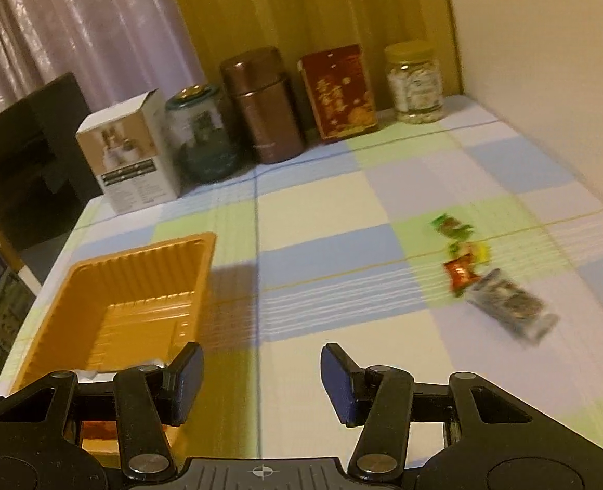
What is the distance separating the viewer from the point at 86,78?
4.451ft

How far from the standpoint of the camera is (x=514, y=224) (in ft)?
1.38

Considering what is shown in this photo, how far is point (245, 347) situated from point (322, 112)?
43.9 cm

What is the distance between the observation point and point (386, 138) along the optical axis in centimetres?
66.1

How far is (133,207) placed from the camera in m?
0.68

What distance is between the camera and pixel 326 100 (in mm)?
639

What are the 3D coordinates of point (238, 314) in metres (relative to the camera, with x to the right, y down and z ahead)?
(-0.069, 0.077, 0.422)

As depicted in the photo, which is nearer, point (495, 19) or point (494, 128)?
point (495, 19)

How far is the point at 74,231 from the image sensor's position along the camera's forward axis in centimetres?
68.7

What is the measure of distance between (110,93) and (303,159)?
117.7 cm

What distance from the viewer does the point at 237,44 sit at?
2.120 ft

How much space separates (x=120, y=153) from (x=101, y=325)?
1.023ft

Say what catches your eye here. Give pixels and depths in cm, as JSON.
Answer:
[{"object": "loose snack packets", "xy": [489, 275], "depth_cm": 34.6}, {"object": "table", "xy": [315, 231], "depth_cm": 50.5}]

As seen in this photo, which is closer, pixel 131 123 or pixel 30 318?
pixel 30 318

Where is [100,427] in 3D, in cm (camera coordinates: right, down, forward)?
(-16.8, 15.6, 27.3)

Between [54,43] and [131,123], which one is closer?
[131,123]

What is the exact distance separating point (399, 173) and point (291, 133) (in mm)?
214

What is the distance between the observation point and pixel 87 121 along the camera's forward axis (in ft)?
1.98
